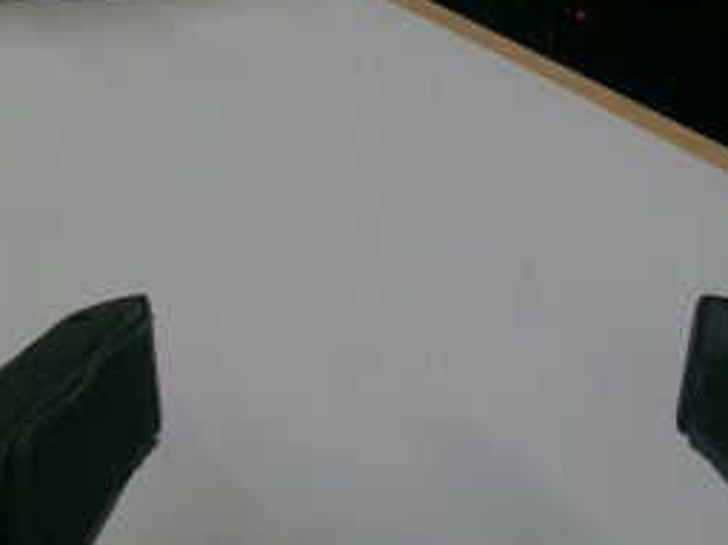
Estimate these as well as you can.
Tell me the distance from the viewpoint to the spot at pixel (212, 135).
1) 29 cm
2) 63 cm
1)
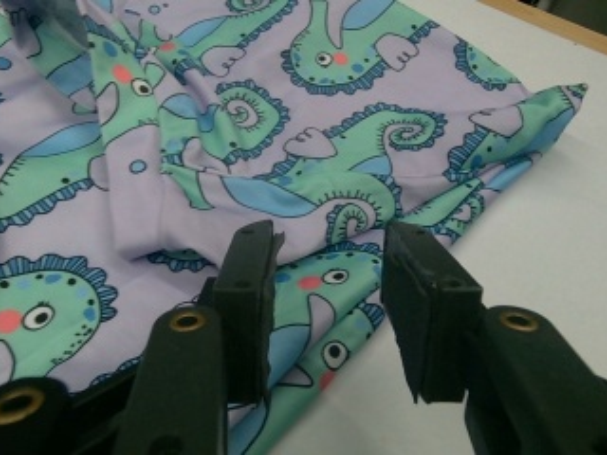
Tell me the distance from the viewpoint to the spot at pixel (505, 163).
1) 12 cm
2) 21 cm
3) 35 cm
2)
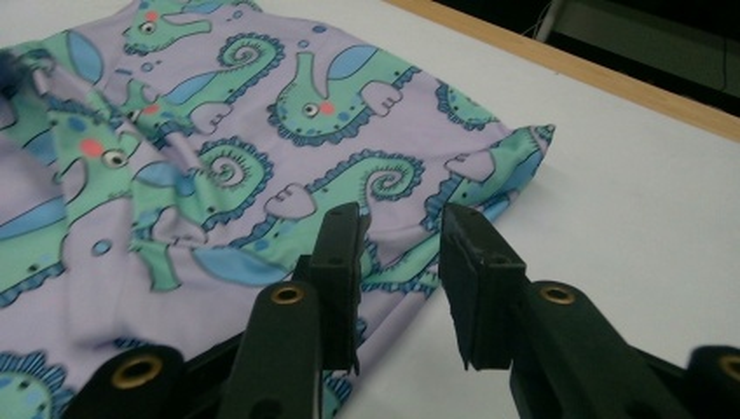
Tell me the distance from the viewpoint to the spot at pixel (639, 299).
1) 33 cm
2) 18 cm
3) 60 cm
2)
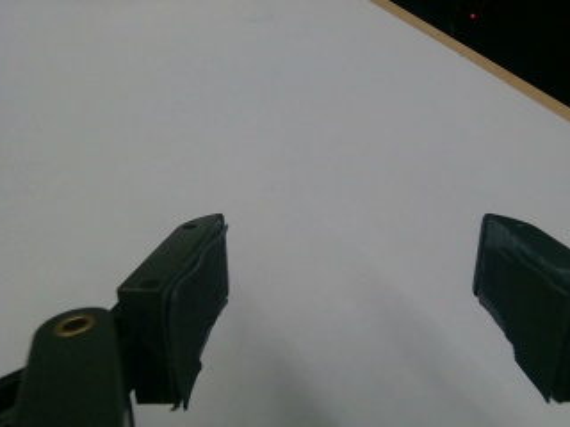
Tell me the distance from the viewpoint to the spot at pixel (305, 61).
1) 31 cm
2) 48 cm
1)
